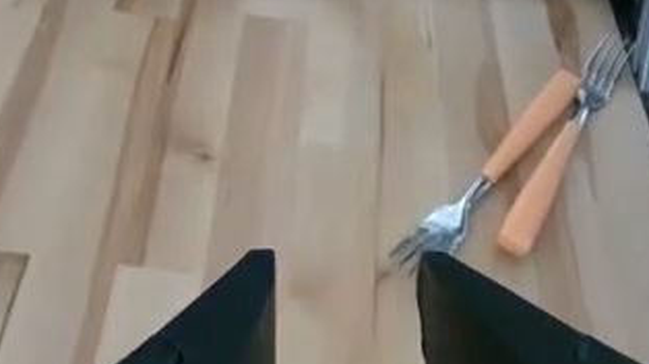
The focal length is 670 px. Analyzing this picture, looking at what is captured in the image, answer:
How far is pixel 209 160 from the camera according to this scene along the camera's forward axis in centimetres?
38.0

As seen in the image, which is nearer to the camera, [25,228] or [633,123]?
[25,228]

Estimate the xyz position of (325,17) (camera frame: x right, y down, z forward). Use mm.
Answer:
(0, -114, 462)

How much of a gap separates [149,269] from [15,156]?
0.104 meters

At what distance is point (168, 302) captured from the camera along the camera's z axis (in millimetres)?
329

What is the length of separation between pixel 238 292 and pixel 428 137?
33.8 centimetres

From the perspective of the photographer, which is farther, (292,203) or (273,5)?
(273,5)

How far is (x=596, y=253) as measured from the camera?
38.4 cm

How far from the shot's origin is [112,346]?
0.312m

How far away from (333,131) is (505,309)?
0.326 metres

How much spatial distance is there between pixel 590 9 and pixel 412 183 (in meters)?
0.231

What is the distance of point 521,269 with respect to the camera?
37.1 centimetres

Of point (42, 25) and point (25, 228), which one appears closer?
point (25, 228)

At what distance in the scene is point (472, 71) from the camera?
17.87 inches

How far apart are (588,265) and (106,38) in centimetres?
32.0

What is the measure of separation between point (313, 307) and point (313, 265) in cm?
2.3

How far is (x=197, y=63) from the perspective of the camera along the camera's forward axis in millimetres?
420

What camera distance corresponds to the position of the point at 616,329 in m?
0.359

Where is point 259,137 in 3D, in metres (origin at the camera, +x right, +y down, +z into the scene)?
(-0.039, -0.026, 0.394)

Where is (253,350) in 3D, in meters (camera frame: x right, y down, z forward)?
(-0.008, 0.019, 0.075)

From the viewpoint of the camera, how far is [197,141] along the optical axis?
386mm

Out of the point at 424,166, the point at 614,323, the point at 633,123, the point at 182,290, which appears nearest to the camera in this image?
the point at 182,290

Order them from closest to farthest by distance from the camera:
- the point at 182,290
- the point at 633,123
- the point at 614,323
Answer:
the point at 182,290, the point at 614,323, the point at 633,123
